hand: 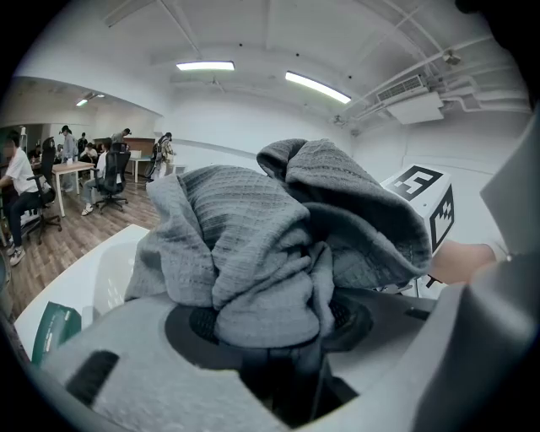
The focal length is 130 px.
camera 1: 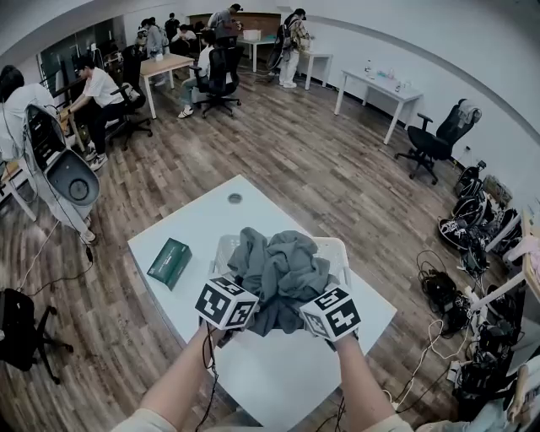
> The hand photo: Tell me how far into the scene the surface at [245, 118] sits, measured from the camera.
3.01 m
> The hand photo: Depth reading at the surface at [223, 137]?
3.17 m
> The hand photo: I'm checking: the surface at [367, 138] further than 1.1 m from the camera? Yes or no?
Yes
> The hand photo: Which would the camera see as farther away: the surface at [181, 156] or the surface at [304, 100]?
The surface at [181, 156]
